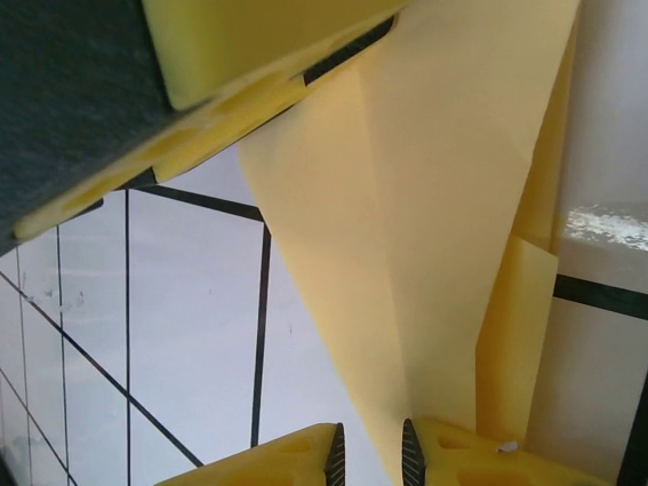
Input: How far ahead of the fingertips is the yellow sheet near (386, 182), measured along the gripper's pointing direction?
Output: Around 3.0 centimetres
Input: What lateral and vertical jog brings the TCP onto the line toward the yellow sheet near (386, 182)?
Output: Right: 0.3 centimetres, then up: 4.7 centimetres
